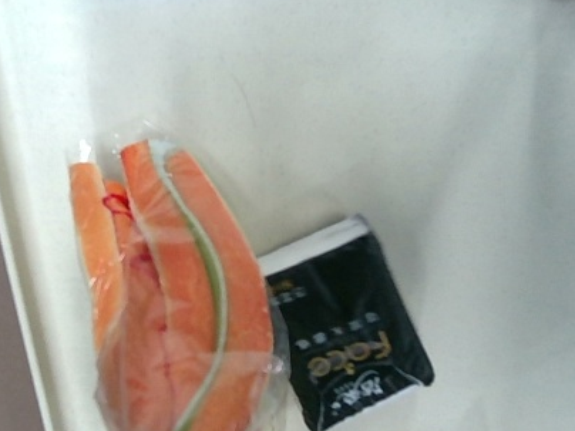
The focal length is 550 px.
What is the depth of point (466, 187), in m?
0.217
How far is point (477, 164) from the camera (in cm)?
21.5
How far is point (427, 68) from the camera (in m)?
0.202
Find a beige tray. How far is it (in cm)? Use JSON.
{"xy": [236, 36], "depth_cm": 19.4}
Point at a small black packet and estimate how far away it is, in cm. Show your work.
Position in the image: (343, 342)
Opposite edges: (290, 345), (401, 296)
Size in pixels = √((401 − 290)² + (345 − 296)²) = 121 px
Real size ≈ 4.4 cm
Distance from the camera = focal length × real size / size in pixels = 550 × 4.4 / 121 = 20.0 cm
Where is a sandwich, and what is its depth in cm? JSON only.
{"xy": [180, 320], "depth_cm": 12.9}
